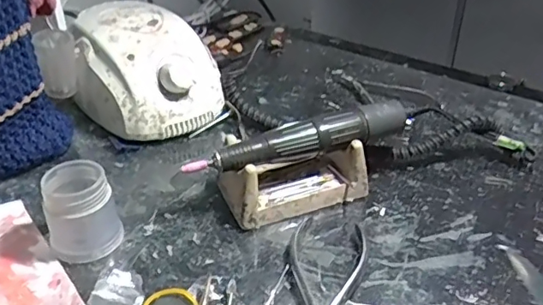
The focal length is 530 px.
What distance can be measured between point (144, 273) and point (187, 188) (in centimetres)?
8.6

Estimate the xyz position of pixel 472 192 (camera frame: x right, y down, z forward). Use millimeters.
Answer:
(152, 30, 393)

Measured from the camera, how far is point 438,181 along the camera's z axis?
1.330 feet

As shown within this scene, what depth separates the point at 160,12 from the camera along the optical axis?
1.565ft

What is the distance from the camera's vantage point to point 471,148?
17.46 inches

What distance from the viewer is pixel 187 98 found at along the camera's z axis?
0.442 m

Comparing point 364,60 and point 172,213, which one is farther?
point 364,60

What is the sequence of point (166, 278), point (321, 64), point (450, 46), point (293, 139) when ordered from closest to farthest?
point (166, 278) → point (293, 139) → point (321, 64) → point (450, 46)

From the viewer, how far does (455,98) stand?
518mm

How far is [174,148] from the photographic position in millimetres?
445

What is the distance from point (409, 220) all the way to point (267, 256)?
0.105m

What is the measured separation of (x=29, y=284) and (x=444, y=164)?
1.011 feet

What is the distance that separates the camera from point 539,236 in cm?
35.2

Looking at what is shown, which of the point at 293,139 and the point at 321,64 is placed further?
the point at 321,64

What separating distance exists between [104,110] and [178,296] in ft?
0.640

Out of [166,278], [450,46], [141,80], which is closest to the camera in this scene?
[166,278]

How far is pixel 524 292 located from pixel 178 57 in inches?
11.95

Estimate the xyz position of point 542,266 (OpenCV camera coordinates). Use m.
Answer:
(0.173, 0.073, 0.330)

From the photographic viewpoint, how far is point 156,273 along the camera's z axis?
328 millimetres

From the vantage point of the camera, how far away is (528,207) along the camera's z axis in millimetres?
379

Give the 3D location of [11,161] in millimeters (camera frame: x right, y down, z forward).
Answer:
(-191, 6, 396)

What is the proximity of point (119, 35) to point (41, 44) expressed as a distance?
6.2 cm
